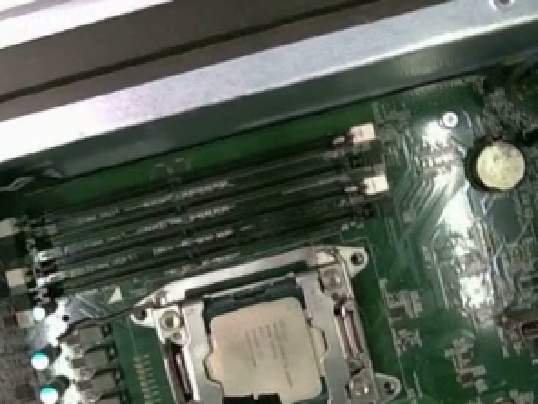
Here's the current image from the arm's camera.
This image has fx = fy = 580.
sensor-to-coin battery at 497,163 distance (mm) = 246
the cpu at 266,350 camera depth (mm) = 240
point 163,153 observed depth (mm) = 245
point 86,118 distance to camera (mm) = 96
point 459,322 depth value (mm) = 252
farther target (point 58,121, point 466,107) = point 466,107
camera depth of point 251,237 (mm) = 245
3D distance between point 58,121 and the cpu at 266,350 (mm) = 166
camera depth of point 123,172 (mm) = 243
